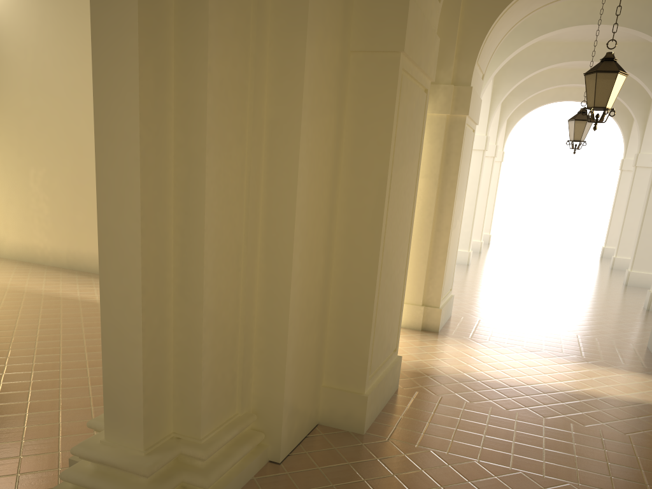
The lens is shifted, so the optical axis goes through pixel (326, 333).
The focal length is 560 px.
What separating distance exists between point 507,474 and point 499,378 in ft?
8.94

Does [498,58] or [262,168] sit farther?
[498,58]

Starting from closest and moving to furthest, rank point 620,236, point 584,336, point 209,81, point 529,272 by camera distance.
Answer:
1. point 209,81
2. point 584,336
3. point 529,272
4. point 620,236

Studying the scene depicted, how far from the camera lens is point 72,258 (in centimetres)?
1236

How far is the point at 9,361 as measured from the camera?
684 cm

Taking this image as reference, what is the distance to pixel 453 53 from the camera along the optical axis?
861cm

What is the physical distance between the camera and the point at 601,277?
58.7ft

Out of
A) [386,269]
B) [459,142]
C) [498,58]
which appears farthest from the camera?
[498,58]

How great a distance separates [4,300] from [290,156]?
24.3 feet

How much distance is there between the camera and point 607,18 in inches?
480

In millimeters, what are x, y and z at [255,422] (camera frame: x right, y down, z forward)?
(-635, 796, 4987)

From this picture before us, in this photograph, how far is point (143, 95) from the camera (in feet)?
11.2

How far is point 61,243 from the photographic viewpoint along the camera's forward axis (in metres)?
12.4

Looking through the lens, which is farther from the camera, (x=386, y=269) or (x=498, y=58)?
(x=498, y=58)

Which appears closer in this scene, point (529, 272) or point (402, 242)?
point (402, 242)

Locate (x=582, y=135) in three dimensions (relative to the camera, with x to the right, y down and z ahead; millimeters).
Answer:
(5197, -3996, 11280)

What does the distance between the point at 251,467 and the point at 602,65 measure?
6126 millimetres

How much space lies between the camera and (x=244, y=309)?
14.8 ft

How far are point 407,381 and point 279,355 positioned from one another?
2.97m

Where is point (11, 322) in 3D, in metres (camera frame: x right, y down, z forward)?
(-4.72, -0.16, 8.37)

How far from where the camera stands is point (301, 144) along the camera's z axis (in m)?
4.27

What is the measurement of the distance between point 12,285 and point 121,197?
8.39 m

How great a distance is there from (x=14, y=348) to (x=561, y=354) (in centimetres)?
812
